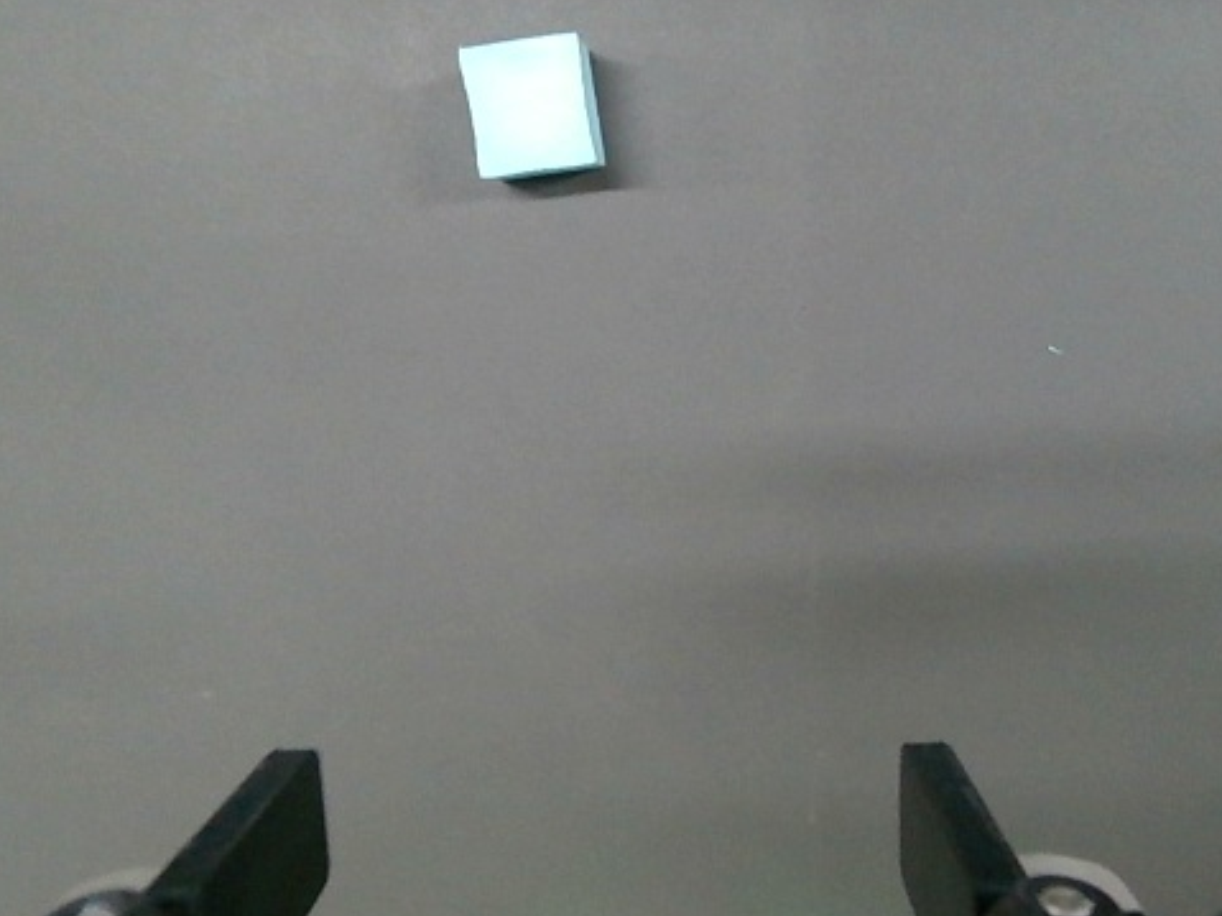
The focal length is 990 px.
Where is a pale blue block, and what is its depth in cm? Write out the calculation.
Pixel: (531, 95)
Endpoints: (522, 38), (542, 175)
Size in pixels = √((542 − 522)² + (175 − 38)²) = 138 px
True size ≈ 6.4 cm
Depth = focal length × true size / size in pixels = 990 × 6.4 / 138 = 45.9 cm
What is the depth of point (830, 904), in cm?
63.4
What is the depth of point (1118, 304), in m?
0.545
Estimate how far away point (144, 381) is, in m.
0.559
